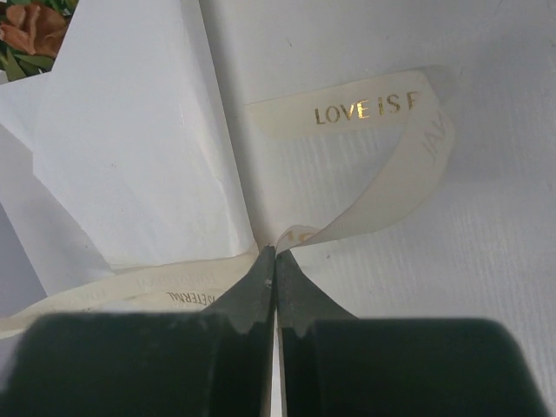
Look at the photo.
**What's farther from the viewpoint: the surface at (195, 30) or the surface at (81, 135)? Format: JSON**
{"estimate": "surface at (81, 135)"}

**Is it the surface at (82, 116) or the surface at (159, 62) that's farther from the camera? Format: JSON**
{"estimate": "surface at (82, 116)"}

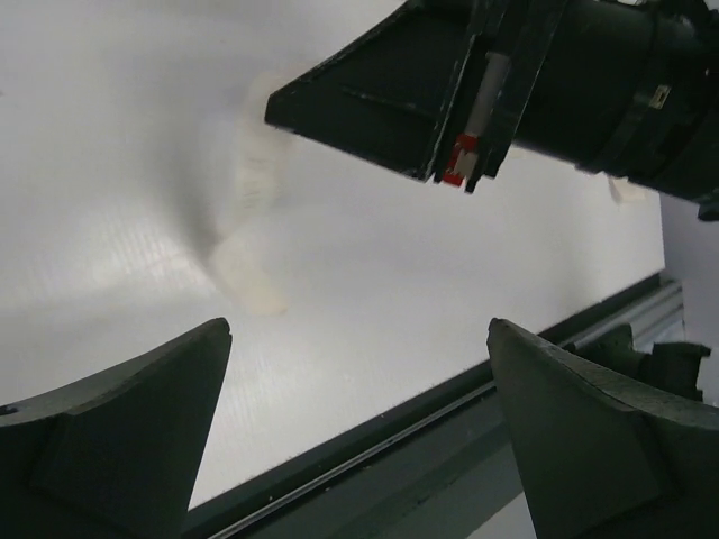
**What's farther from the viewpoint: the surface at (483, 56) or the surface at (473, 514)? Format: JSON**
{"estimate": "surface at (473, 514)"}

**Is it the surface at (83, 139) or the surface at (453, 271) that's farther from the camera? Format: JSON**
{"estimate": "surface at (453, 271)"}

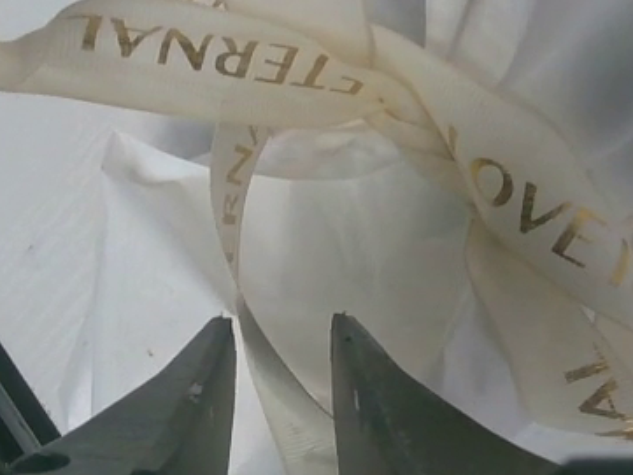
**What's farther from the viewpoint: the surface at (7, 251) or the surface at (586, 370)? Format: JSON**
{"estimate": "surface at (7, 251)"}

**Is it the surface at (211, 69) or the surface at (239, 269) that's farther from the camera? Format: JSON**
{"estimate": "surface at (239, 269)"}

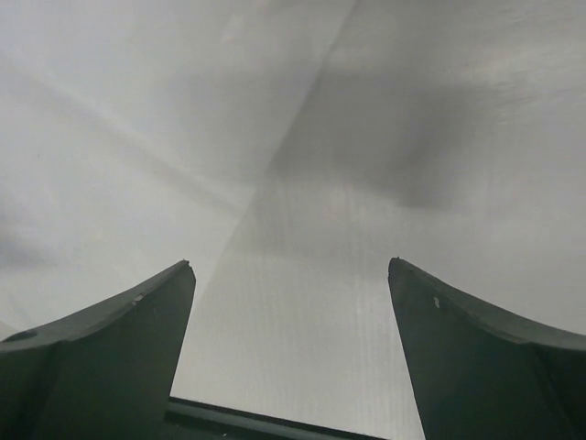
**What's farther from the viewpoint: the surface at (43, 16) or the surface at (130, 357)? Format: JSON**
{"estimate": "surface at (43, 16)"}

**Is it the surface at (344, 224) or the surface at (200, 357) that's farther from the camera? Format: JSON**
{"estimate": "surface at (200, 357)"}

